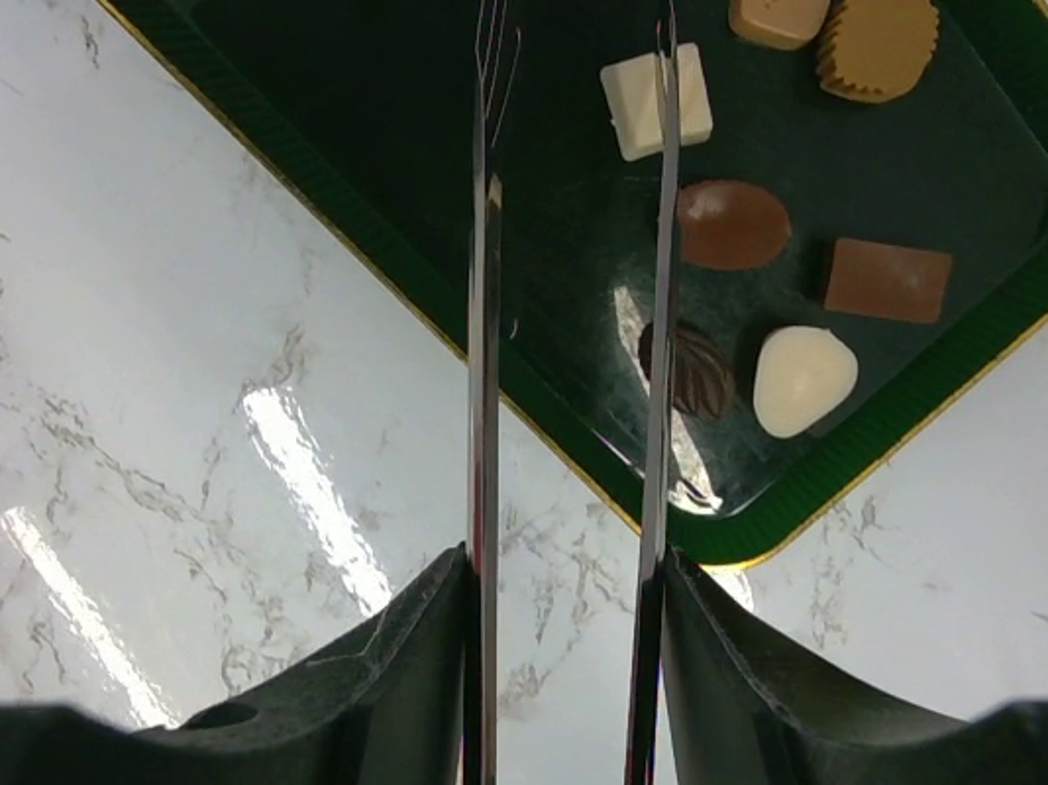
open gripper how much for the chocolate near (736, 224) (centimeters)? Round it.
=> 3 cm
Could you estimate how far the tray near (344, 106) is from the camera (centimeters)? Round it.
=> 22 cm
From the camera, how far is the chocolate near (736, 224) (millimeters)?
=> 219 mm
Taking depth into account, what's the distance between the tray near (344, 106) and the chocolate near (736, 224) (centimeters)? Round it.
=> 12 cm
